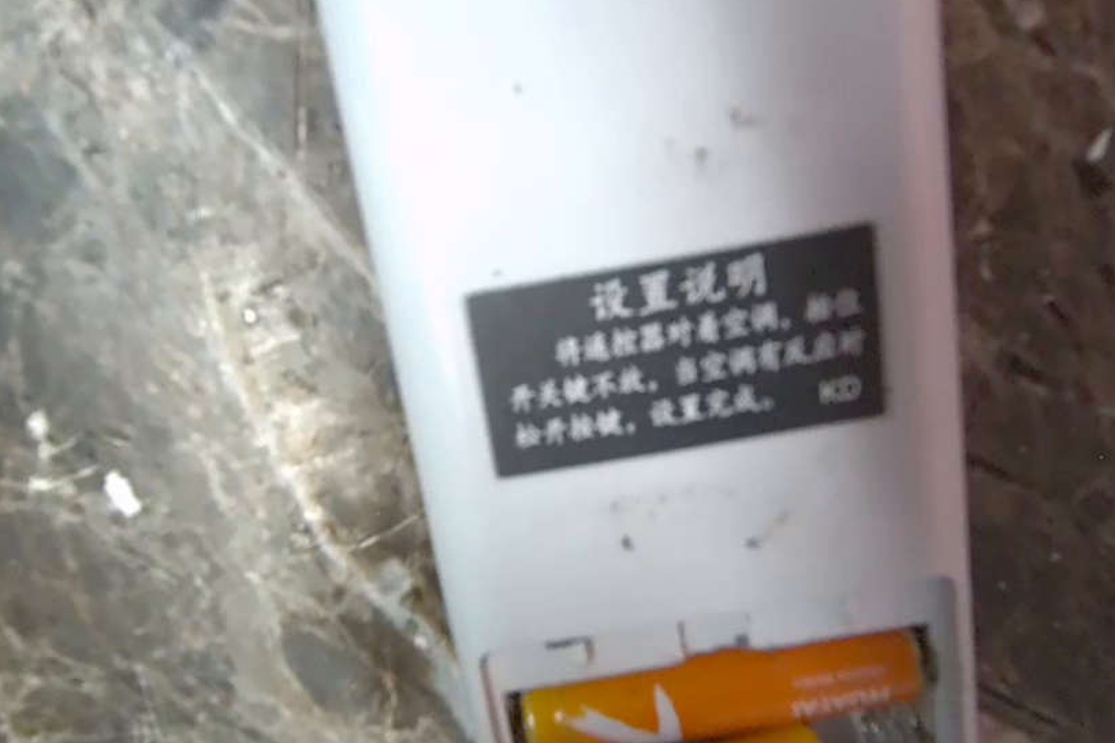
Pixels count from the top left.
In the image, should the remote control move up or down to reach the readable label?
down
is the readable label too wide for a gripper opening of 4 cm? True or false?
false
